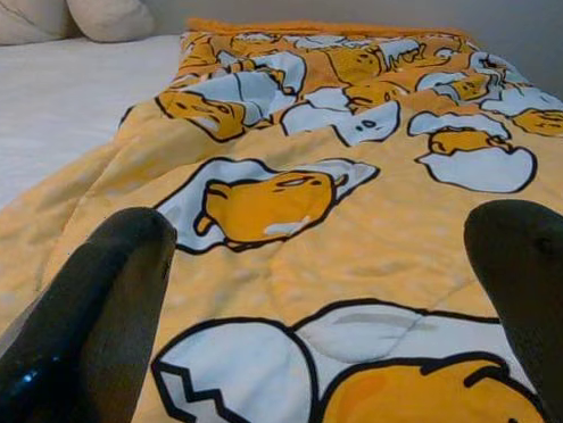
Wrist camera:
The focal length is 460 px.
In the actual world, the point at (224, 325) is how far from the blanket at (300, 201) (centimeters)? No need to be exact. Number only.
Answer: 17
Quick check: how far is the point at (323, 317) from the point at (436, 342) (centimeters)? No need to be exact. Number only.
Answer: 8
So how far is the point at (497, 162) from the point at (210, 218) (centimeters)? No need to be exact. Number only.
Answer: 33
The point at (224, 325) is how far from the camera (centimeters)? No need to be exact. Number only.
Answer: 32
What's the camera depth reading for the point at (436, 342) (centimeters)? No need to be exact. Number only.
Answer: 31
